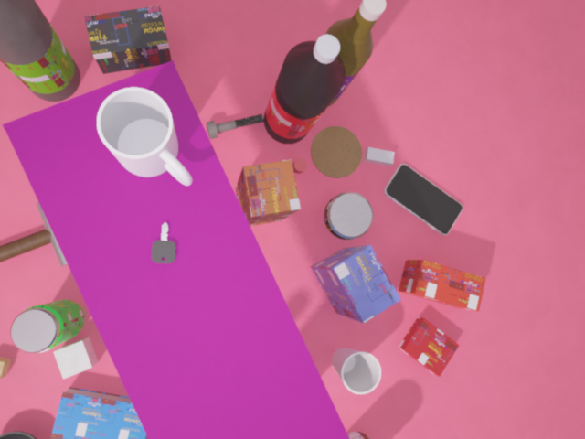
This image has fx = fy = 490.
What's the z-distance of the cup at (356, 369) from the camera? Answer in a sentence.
Measured from the camera, the cup at (356, 369) is 0.86 metres away.
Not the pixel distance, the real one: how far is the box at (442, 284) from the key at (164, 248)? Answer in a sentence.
The estimated distance from the key at (164, 248) to the box at (442, 284) is 0.51 metres.
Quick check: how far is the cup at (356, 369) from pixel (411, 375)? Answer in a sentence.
A straight line from the cup at (356, 369) to pixel (411, 375) would be 0.11 metres long.
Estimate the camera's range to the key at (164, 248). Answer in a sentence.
The camera sees the key at (164, 248) at a depth of 0.54 metres.
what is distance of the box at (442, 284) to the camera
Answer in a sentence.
In this image, the depth of the box at (442, 284) is roughly 0.84 metres.
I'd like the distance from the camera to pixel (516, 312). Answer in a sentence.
The camera is separated from pixel (516, 312) by 0.94 metres.
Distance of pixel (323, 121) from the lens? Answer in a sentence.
Pixel (323, 121) sits 0.91 metres from the camera.
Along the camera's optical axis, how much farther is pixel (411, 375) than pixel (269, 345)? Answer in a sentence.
Depth-wise, pixel (411, 375) exceeds pixel (269, 345) by 0.34 metres.
